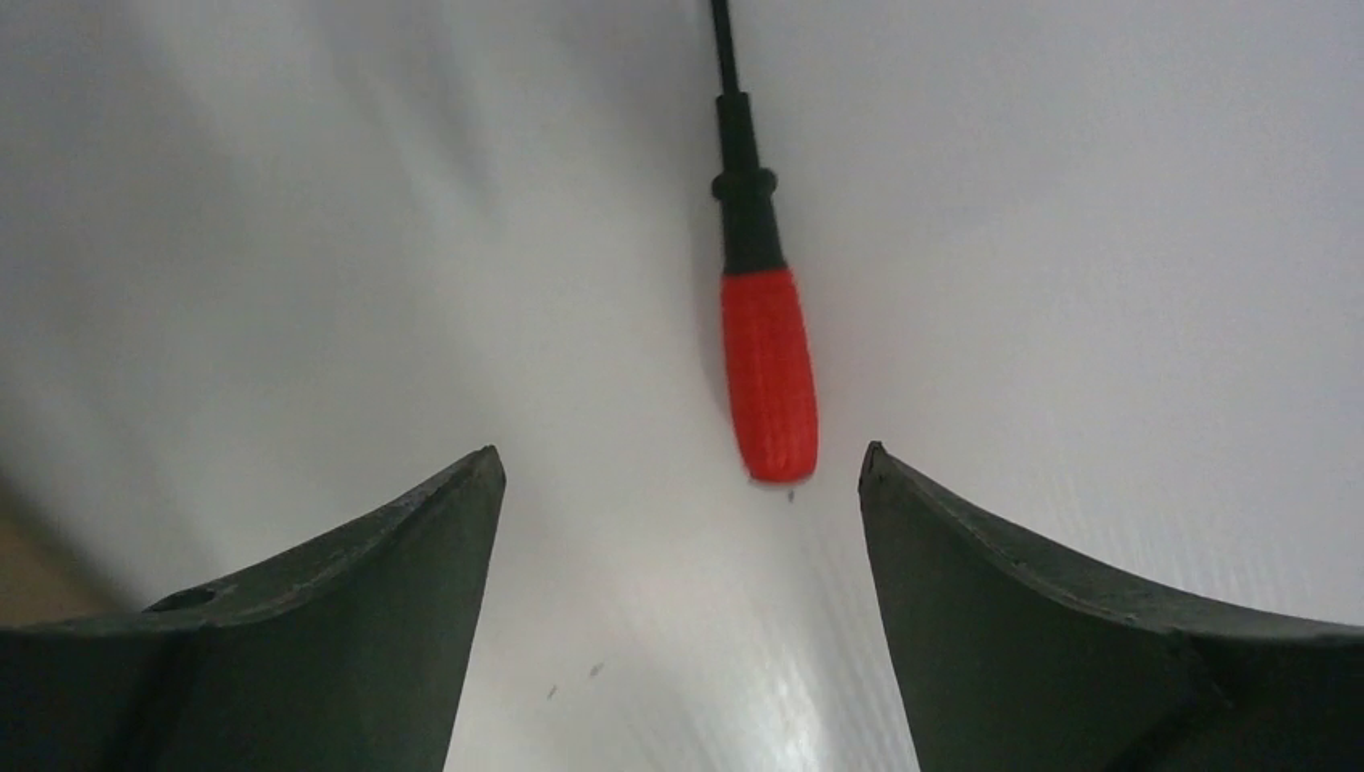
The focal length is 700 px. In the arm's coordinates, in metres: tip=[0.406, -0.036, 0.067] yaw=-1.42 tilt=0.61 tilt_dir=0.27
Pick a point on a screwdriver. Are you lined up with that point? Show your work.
Screwdriver: pixel (769, 373)
Where the gripper would land, going straight down: (696, 393)
Gap right in the picture ≈ 0.020 m
Gap up in the picture ≈ 0.012 m
Picture right, in the arm's axes = (cos(yaw), sin(yaw)) = (cos(-1.42), sin(-1.42)) = (0.150, -0.989)
Picture up, in the arm's axes = (-sin(yaw), cos(yaw)) = (0.989, 0.150)
Move = gap right * picture right + gap up * picture up = 0.020 * (0.150, -0.989) + 0.012 * (0.989, 0.150) = (0.015, -0.018) m
New position = tip + move = (0.406, -0.036) + (0.015, -0.018) = (0.421, -0.054) m
Length of the move = sqrt(0.015^2 + (-0.018)^2) = 0.023 m
Lined up (within 0.02 m)? 0.023 >= 0.02, so no
